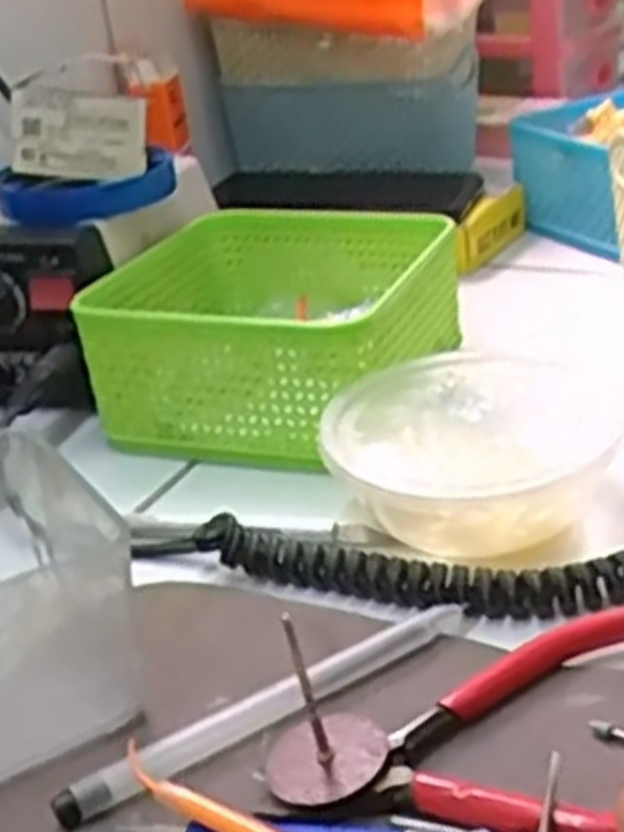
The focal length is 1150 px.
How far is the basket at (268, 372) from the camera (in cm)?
50.3
